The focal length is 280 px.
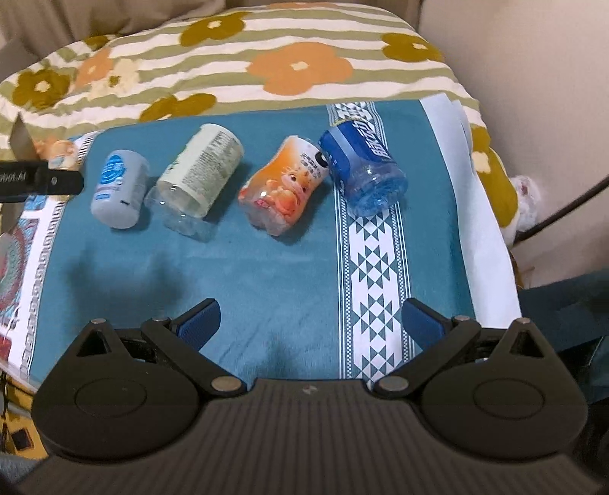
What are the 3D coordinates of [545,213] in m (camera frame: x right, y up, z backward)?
(0.629, 0.062, -0.557)

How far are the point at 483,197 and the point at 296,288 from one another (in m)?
0.20

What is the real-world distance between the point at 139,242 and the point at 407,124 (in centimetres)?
37.3

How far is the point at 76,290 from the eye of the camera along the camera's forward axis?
0.26 metres

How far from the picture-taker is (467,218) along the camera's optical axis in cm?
24.8

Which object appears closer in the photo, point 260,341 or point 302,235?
point 260,341

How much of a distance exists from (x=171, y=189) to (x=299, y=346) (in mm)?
188

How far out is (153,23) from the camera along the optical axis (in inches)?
37.31

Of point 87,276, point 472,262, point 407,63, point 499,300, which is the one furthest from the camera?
point 407,63

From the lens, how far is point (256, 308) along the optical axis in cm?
25.6

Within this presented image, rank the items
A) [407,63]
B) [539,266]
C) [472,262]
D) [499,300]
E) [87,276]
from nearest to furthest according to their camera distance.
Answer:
[499,300]
[472,262]
[87,276]
[539,266]
[407,63]

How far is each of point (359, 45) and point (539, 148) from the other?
0.62 m

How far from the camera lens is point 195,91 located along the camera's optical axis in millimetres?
666

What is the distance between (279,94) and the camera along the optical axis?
0.65m

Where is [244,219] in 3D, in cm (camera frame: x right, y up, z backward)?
(-6.7, 1.9, -29.4)

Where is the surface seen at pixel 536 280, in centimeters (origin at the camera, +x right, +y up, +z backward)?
(64.5, -12.2, -60.7)

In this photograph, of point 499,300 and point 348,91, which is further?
point 348,91

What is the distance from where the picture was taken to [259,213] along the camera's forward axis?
25.3 cm

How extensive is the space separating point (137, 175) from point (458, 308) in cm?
36.7

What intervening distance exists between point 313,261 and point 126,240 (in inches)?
8.67

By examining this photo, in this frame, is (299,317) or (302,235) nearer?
(299,317)

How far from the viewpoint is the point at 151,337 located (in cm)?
7.3

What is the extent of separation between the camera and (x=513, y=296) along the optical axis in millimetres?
198
